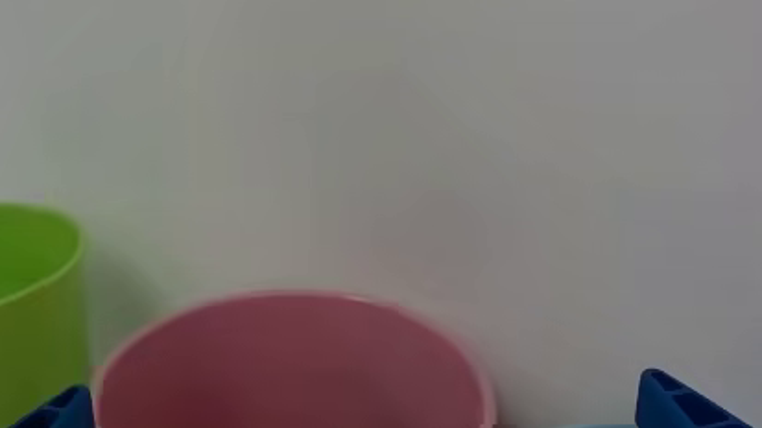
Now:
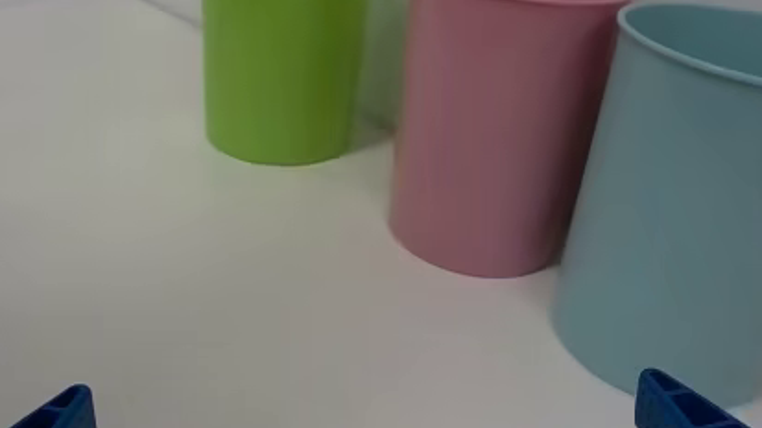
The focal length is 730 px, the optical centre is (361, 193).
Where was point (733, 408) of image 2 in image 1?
out of view
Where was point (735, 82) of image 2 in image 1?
out of view
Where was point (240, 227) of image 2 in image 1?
out of view
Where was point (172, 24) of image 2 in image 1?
out of view
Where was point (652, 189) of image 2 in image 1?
out of view
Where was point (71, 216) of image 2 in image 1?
out of view
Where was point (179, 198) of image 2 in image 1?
out of view
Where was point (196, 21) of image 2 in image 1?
out of view
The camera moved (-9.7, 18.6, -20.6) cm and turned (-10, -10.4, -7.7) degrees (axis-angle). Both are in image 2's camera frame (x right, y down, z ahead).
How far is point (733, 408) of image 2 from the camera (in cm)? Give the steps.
In image 1: out of view, so can't triangulate
Estimated depth ≈ 46.3 cm
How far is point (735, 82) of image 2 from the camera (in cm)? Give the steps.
In image 1: out of view, so can't triangulate
Estimated depth ≈ 35.9 cm
